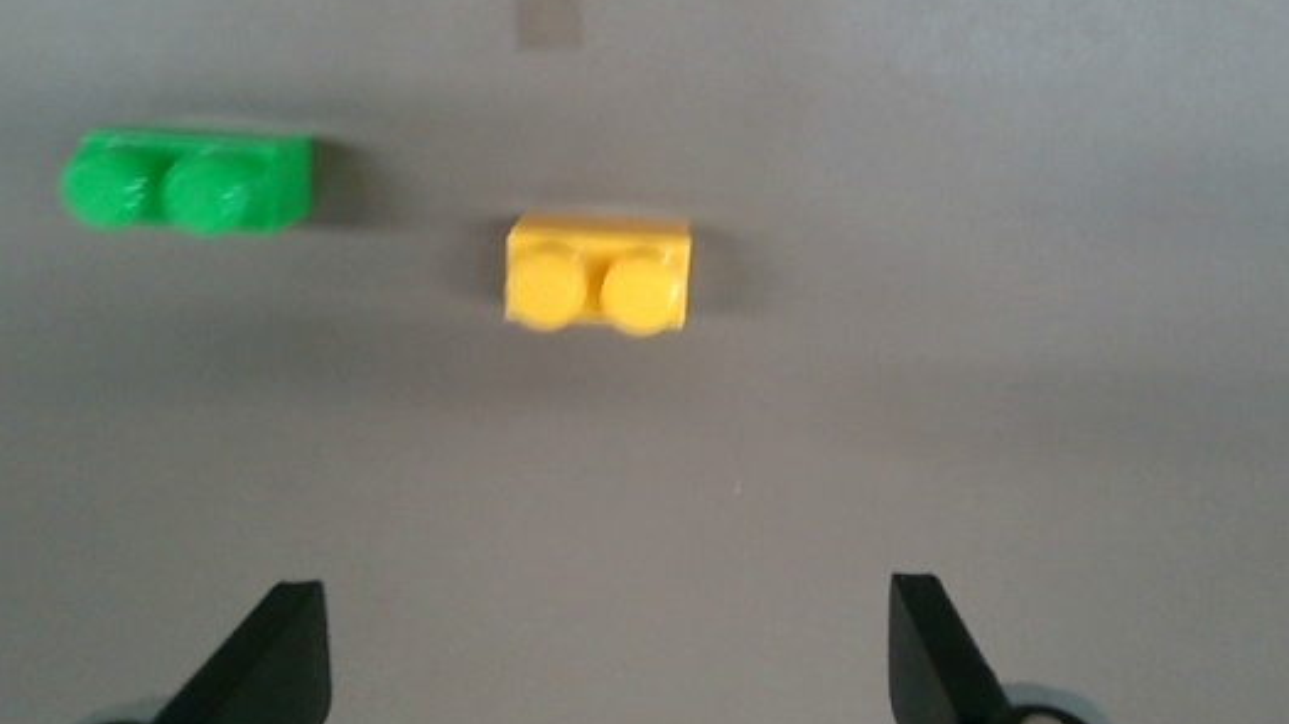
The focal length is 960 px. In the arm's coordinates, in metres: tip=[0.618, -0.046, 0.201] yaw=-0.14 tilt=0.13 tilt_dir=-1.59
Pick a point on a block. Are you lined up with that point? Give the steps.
Block: at (612, 273)
Where the gripper would land: (634, 325)
Error right in the image ~ -0.006 m
Error up in the image ~ 0.017 m
Image right, in the arm's axes = (cos(yaw), sin(yaw)) = (cos(-0.14), sin(-0.14)) = (0.990, -0.140)
Image up, in the arm's axes = (-sin(yaw), cos(yaw)) = (0.140, 0.990)
Move = error right * image right + error up * image up = -0.006 * (0.990, -0.140) + 0.017 * (0.140, 0.990) = (-0.004, 0.018) m
Target = tip + move = (0.618, -0.046) + (-0.004, 0.018) = (0.614, -0.028) m
Distance to move = sqrt((-0.004)**2 + 0.018**2) = 0.018 m
Lined up (within 0.02 m)? 0.018 < 0.02, so yes
